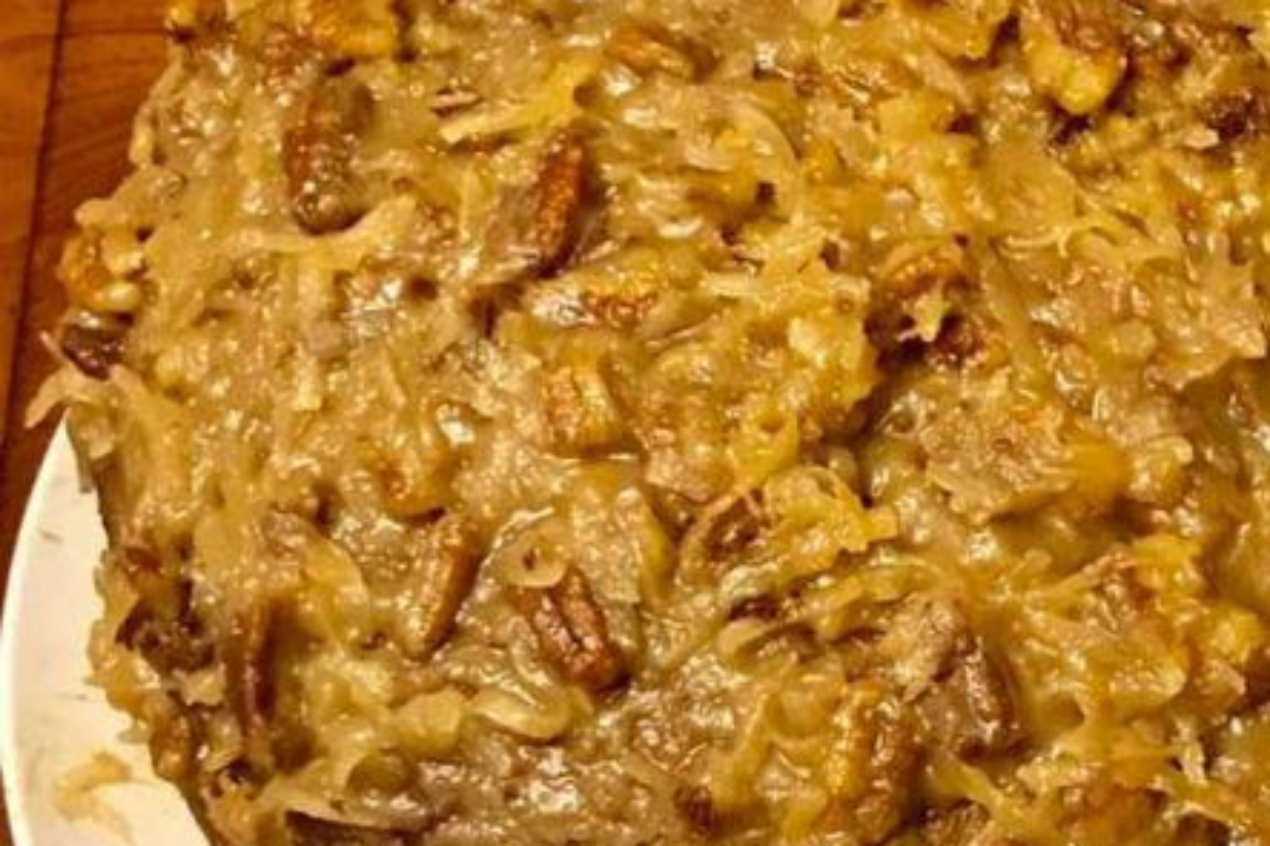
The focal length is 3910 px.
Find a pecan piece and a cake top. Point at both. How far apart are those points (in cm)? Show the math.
Pecan piece: pixel (328, 156), depth ≈ 55.1 cm
Cake top: pixel (898, 374), depth ≈ 53.5 cm
Gap in the image plane ≈ 8.6 cm
Depth gap = 55.1 − 53.5 = 1.6 cm
Distance = √(gap in the image plane² + depth gap²) = √(8.6² + 1.6²) = 8.7 cm
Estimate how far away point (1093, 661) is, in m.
0.517
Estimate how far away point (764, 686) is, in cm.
51.5
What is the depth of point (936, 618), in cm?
51.5
